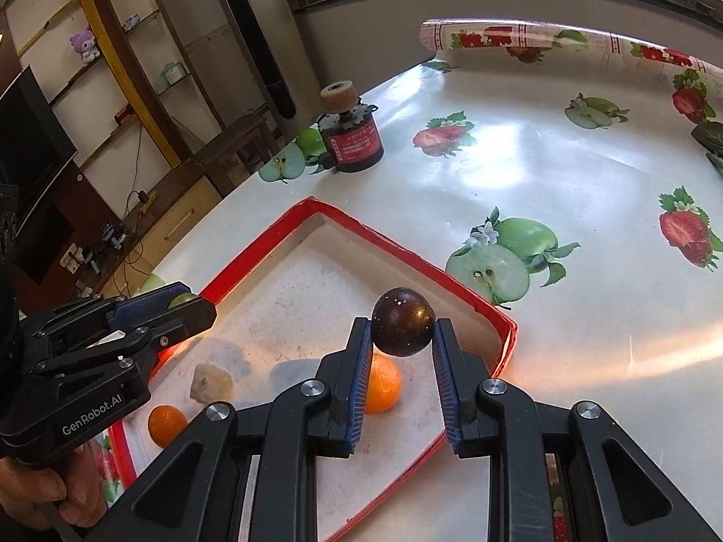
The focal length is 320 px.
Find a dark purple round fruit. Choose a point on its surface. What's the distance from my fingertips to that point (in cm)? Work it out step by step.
Where the fingertips would meet: at (402, 333), depth ≈ 12.9 cm
Dark purple round fruit: at (403, 321), depth ≈ 11.9 cm
Forward = object depth - fingertip depth = 11.9 - 12.9 = -1.0 cm
Right of the fingertips ≈ 0.0 cm
Down from the fingertips ≈ -0.8 cm
Straight-line distance = √(forward² + right² + down²) = √((-1.0)² + 0.0² + (-0.8)²) = 1.3 cm
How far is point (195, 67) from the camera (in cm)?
140.2
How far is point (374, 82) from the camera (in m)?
1.683
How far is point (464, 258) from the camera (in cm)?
22.6
